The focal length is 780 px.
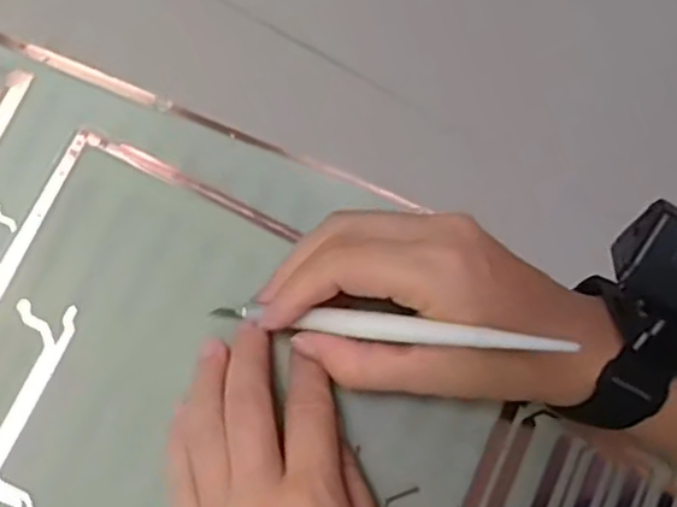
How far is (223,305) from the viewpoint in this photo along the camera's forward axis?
33.6 cm

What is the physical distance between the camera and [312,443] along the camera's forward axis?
0.953 feet

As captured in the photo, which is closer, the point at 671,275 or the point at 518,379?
the point at 671,275

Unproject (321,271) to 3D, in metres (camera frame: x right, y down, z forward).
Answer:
(-0.006, 0.007, 0.290)

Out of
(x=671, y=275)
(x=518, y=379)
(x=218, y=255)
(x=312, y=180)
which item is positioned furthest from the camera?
(x=312, y=180)

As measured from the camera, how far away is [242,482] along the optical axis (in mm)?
285

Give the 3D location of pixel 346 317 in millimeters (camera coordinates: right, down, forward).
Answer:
(3, 25, 303)

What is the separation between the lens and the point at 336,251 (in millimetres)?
289

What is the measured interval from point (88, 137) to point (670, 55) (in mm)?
1951

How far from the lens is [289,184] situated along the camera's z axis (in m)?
0.375

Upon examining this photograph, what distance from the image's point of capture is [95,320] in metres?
0.325

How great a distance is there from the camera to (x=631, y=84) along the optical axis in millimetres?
2059

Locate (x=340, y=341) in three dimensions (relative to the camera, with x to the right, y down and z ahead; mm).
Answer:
(1, 35, 305)

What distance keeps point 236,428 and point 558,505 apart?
0.515 ft

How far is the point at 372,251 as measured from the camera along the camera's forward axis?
11.25 inches

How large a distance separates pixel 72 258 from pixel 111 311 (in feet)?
0.090

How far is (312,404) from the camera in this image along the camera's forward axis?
11.85 inches

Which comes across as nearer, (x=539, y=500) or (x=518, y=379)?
(x=518, y=379)

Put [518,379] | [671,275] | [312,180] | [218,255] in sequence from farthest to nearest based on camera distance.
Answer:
[312,180] → [218,255] → [518,379] → [671,275]

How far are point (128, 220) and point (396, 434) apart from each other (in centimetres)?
14.8

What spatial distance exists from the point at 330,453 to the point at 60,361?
0.387 feet

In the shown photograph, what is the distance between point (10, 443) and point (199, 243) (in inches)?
4.40

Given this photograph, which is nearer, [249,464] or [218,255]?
[249,464]
